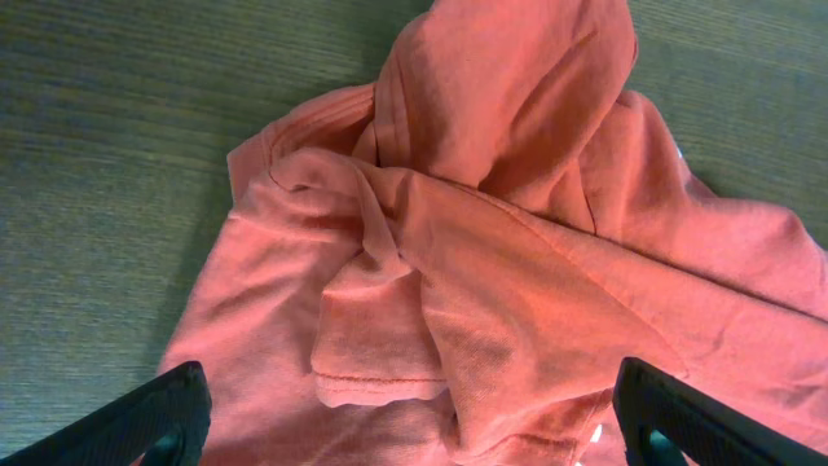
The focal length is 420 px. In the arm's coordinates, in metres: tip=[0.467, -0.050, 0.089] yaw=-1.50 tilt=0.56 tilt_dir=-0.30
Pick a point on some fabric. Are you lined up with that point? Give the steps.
Fabric: at (479, 244)
Where the gripper would land: (370, 330)
Error right in the image: about 0.040 m
Error up in the image: about 0.034 m
Image right, in the arm's axes = (cos(yaw), sin(yaw)) = (cos(-1.50), sin(-1.50)) = (0.071, -0.997)
Image up, in the arm's axes = (-sin(yaw), cos(yaw)) = (0.997, 0.071)
Move = error right * image right + error up * image up = 0.040 * (0.071, -0.997) + 0.034 * (0.997, 0.071) = (0.037, -0.037) m
Goal = tip + move = (0.467, -0.050) + (0.037, -0.037) = (0.504, -0.087) m
Distance to move = sqrt(0.037^2 + (-0.037)^2) = 0.052 m
Lined up (within 0.02 m)? 0.052 >= 0.02, so no
